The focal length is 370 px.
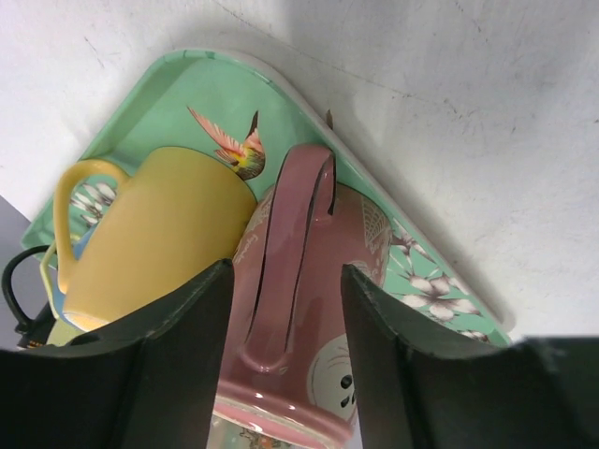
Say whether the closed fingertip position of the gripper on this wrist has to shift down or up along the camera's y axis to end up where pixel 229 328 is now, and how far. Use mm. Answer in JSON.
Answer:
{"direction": "down", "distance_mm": 24}

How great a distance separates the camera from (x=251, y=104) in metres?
0.173

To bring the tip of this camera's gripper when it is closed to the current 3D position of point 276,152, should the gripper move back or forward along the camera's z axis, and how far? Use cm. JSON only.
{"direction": "forward", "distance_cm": 4.5}

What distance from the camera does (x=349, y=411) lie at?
0.484 ft

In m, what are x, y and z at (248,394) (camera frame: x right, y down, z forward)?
(-0.018, 0.062, 0.138)

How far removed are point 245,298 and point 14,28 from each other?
0.181m

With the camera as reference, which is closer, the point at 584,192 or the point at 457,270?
the point at 584,192

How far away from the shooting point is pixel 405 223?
0.200m

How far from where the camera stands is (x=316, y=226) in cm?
17.1

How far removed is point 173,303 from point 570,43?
0.146m

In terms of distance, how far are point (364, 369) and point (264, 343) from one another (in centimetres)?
5.7

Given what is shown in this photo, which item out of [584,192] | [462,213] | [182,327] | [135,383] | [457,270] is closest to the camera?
[135,383]

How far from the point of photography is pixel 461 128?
0.503 feet

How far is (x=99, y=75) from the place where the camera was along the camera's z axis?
0.192 metres

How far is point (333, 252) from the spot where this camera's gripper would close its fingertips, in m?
0.030

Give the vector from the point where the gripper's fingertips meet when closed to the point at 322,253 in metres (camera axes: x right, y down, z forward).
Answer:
(0.016, -0.006, 0.016)

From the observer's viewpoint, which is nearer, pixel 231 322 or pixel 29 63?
pixel 231 322

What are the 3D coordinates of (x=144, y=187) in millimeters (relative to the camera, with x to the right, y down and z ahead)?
(-82, -22, 197)

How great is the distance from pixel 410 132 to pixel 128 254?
143mm

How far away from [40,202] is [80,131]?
0.530 feet

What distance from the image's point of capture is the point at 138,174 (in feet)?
0.689

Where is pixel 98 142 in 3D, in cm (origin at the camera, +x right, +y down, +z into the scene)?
(-11.8, -5.1, 21.7)

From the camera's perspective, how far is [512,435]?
0.036 metres

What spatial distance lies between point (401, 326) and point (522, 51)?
0.105 meters

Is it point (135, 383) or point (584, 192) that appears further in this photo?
point (584, 192)

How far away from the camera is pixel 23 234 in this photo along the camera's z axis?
404mm

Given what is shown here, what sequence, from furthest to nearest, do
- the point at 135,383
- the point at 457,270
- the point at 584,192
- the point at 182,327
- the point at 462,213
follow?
1. the point at 457,270
2. the point at 462,213
3. the point at 584,192
4. the point at 182,327
5. the point at 135,383
